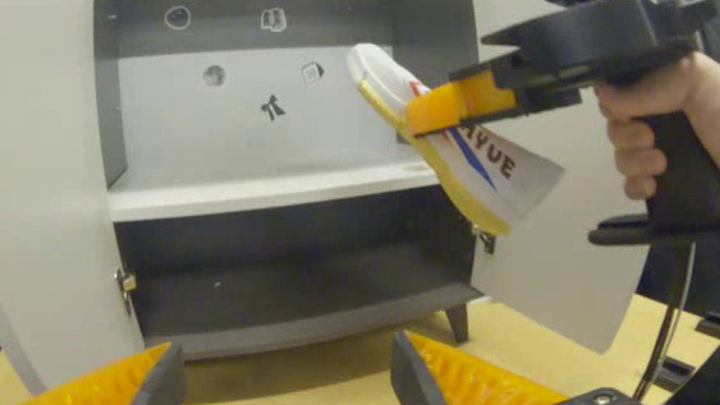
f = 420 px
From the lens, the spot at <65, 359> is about 19 cm away.
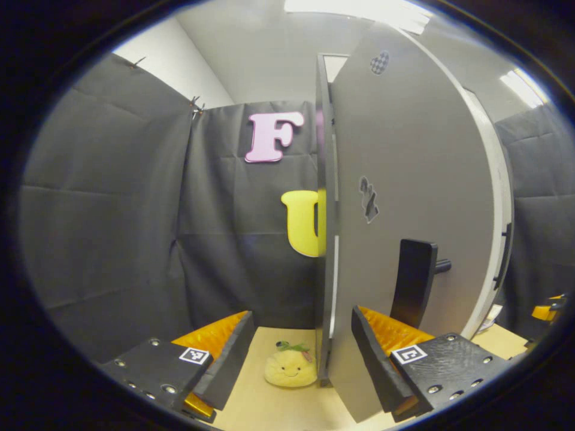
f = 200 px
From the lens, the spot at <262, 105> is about 94 cm away.
